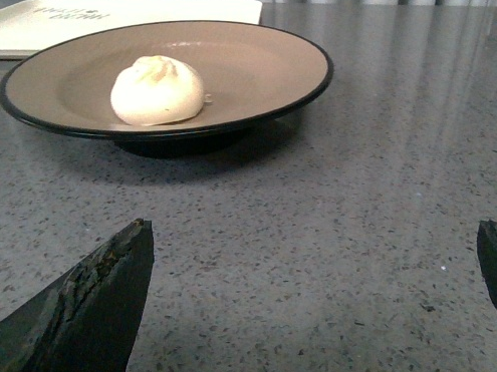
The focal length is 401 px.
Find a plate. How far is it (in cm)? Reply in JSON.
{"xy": [252, 62], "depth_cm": 33.5}
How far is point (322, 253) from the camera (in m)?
0.19
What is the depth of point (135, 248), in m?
0.09
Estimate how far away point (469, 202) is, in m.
0.23
